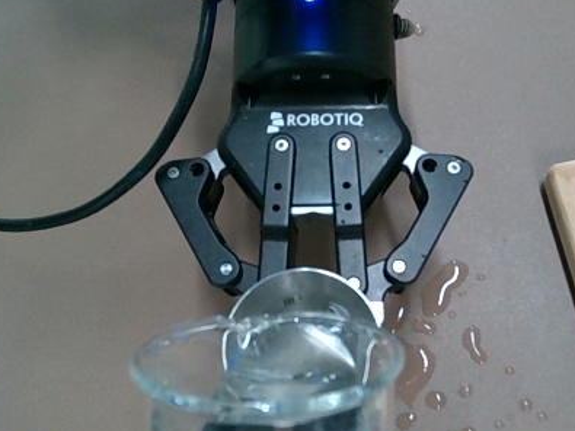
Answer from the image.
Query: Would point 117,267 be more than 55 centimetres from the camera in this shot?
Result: No
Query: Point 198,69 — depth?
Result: The z-distance from the camera to point 198,69 is 22.9 centimetres.
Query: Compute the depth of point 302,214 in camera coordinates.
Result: The depth of point 302,214 is 20.7 centimetres.
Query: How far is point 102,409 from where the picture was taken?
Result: The camera is separated from point 102,409 by 31.7 centimetres.
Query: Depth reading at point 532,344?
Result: The depth of point 532,344 is 27.6 centimetres.
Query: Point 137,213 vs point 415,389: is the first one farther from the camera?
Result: Yes
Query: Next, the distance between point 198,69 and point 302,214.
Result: As the crow flies, point 198,69 to point 302,214 is 7.4 centimetres.
